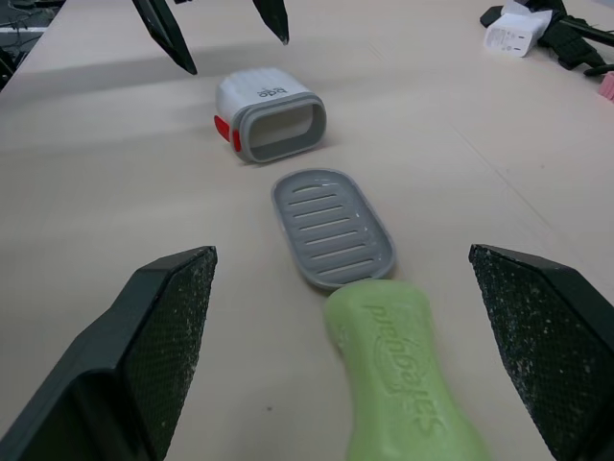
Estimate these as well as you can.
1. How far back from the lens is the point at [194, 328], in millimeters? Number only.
86
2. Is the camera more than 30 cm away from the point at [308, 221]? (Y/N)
N
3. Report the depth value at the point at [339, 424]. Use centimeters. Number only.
15.5
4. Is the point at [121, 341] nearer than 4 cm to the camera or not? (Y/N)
N
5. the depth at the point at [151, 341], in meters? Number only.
0.063
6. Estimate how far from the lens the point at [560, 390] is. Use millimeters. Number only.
67
